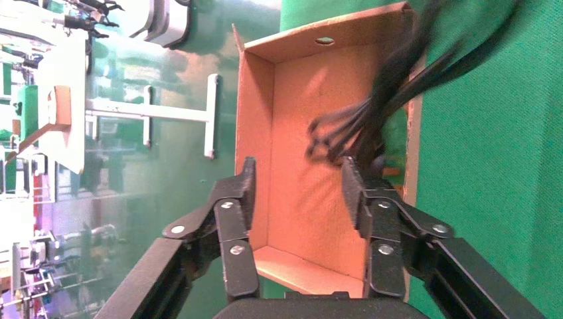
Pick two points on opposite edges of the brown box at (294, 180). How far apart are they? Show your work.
Physical size ≈ 24.6 cm
Endpoints: (276, 280), (325, 20)
Apparent size = √((325 − 276)² + (280 − 20)²) = 265 px
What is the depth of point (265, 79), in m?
0.334
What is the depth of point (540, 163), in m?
0.201
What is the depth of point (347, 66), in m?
0.282
